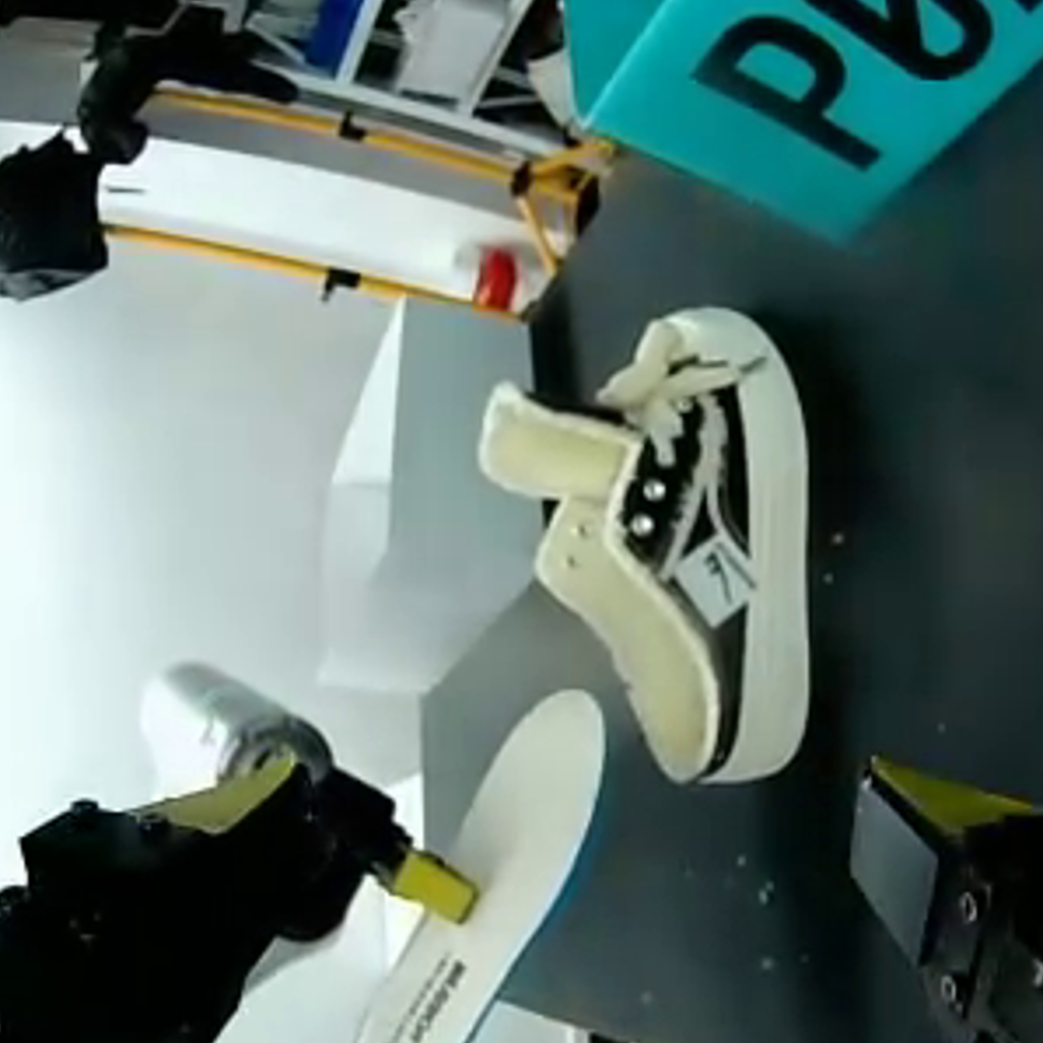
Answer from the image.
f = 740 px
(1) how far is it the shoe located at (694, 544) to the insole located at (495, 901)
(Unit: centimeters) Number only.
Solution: 20
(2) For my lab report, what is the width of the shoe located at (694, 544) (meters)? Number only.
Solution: 0.13
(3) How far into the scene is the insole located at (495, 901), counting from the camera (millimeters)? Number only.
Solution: 317
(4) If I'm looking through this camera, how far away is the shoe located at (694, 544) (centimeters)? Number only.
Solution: 34
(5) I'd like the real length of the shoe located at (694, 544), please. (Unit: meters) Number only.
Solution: 0.21
